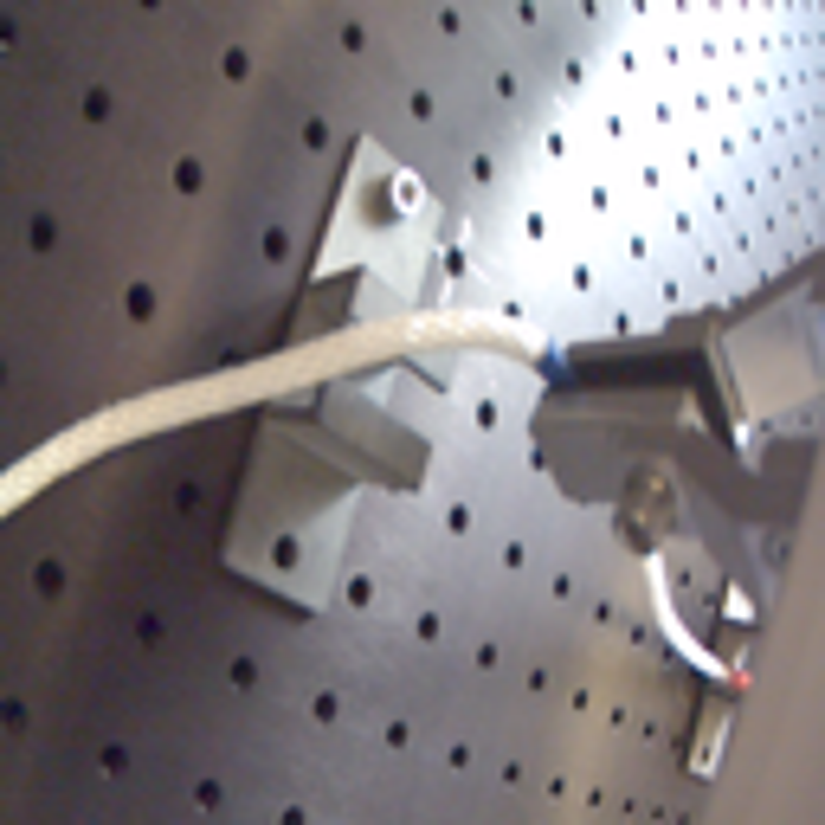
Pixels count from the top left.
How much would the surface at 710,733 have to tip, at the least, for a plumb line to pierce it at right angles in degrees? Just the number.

5

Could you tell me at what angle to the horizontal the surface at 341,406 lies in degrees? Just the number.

2

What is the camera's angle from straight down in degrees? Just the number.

35

